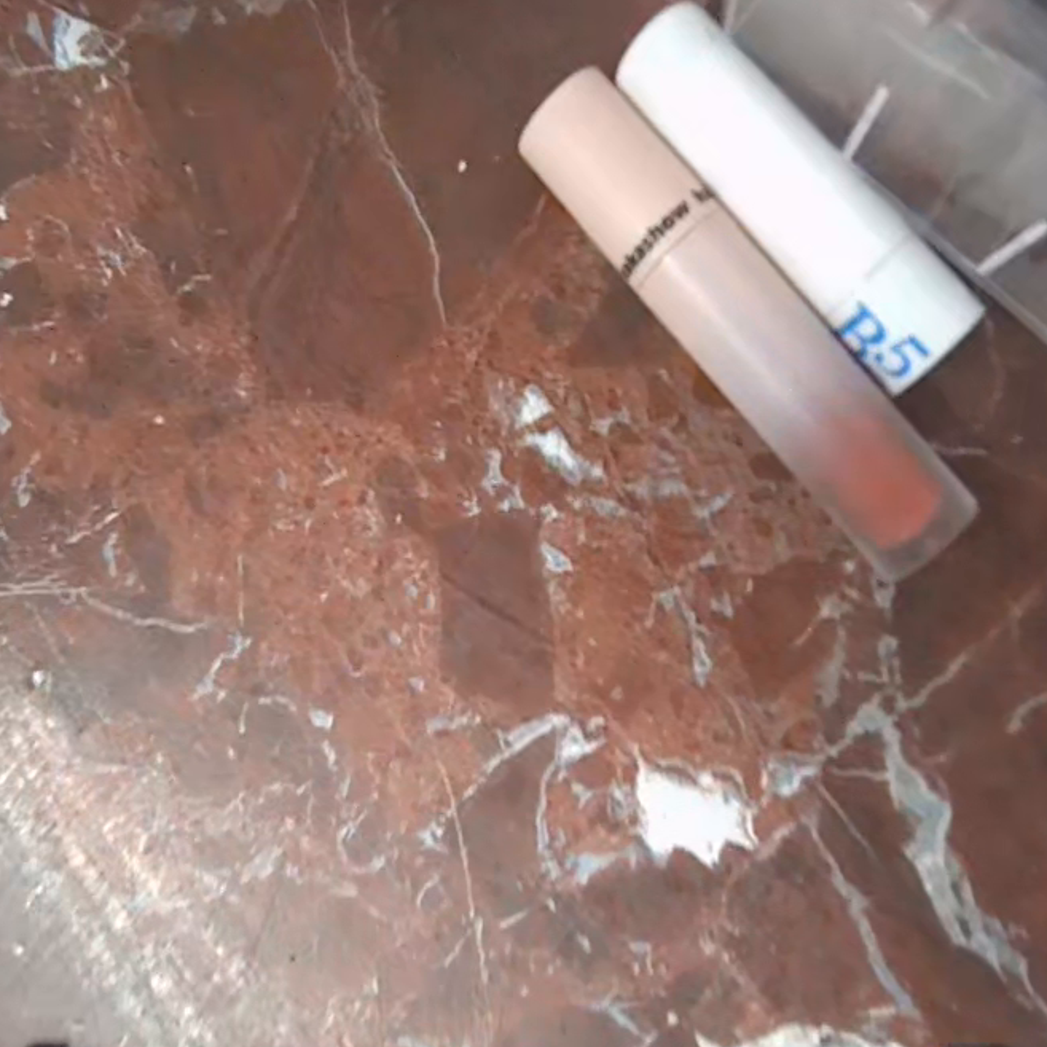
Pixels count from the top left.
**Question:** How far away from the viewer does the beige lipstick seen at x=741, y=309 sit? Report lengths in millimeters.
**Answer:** 169 millimeters.

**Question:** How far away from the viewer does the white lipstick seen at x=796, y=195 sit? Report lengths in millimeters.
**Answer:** 170 millimeters.

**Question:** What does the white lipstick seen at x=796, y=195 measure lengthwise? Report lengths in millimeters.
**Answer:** 68 millimeters.

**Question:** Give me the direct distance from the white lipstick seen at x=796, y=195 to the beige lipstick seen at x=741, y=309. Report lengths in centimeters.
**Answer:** 1.9 centimeters.

